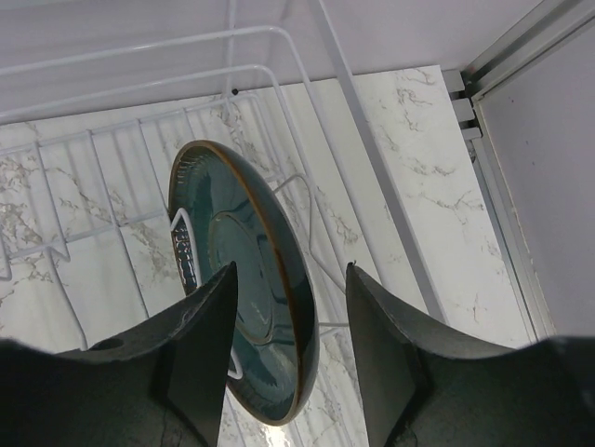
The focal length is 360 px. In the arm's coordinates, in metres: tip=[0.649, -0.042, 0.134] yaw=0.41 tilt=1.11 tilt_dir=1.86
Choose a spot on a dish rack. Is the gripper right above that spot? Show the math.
Dish rack: at (288, 183)
Where the gripper would land: (291, 275)
Offset right in the picture ≈ 0.023 m
Offset up in the picture ≈ 0.077 m
Picture right, in the arm's axes = (cos(yaw), sin(yaw)) = (cos(0.41), sin(0.41)) = (0.917, 0.399)
Picture up, in the arm's axes = (-sin(yaw), cos(yaw)) = (-0.399, 0.917)
Move = offset right × picture right + offset up × picture up = 0.023 × (0.917, 0.399) + 0.077 × (-0.399, 0.917) = (-0.010, 0.080) m
Goal = tip + move = (0.649, -0.042) + (-0.010, 0.080) = (0.639, 0.038) m
Length of the move = √((-0.010)² + 0.080²) = 0.081 m
Lined up (within 0.02 m)? 0.081 ≥ 0.02, so no
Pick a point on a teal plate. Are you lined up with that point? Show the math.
Teal plate: at (282, 381)
Where the gripper would land: (291, 275)
Offset right in the picture ≈ 0.000 m
Offset up in the picture ≈ -0.045 m
Picture right, in the arm's axes = (cos(yaw), sin(yaw)) = (cos(0.41), sin(0.41)) = (0.917, 0.399)
Picture up, in the arm's axes = (-sin(yaw), cos(yaw)) = (-0.399, 0.917)
Move = offset right × picture right + offset up × picture up = 0.000 × (0.917, 0.399) + (-0.045) × (-0.399, 0.917) = (0.018, -0.041) m
Goal = tip + move = (0.649, -0.042) + (0.018, -0.041) = (0.667, -0.083) m
Length of the move = √(0.018² + (-0.041)²) = 0.045 m
Lined up (within 0.02 m)? 0.045 ≥ 0.02, so no
